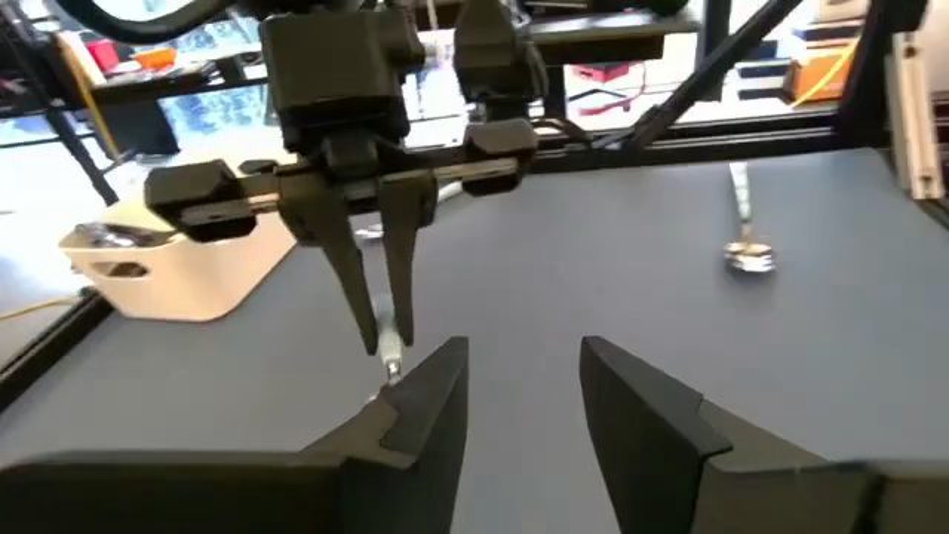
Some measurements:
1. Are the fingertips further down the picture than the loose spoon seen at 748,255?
Yes.
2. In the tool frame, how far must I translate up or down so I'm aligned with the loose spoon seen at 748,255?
57 mm down.
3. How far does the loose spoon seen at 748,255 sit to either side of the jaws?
194 mm to the right.
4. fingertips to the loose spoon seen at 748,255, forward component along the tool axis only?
251 mm.
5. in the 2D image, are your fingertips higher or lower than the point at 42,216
Lower.
